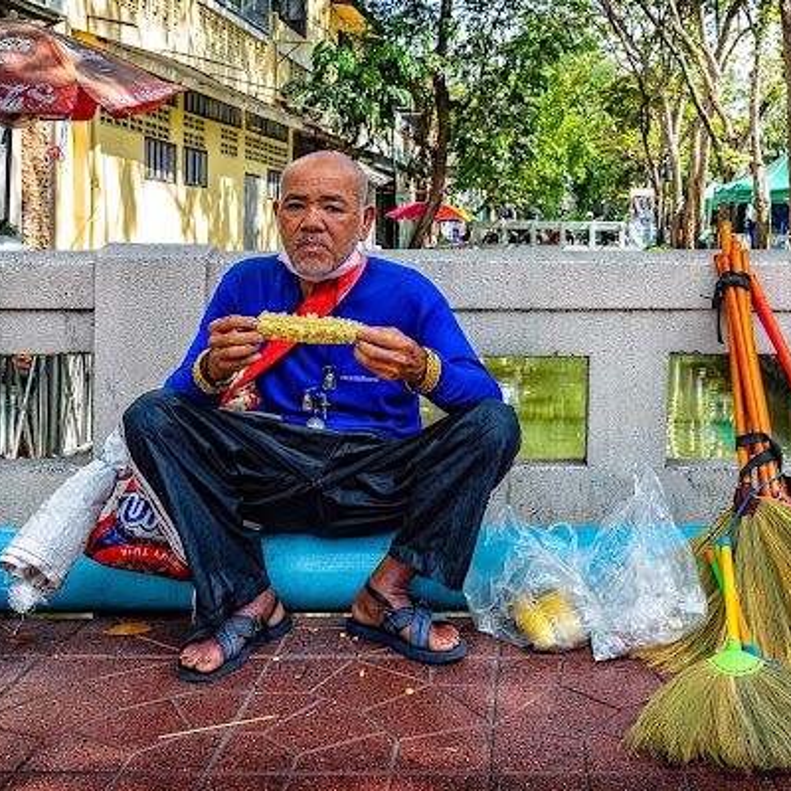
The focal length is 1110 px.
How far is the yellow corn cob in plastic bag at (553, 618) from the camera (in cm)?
302.7
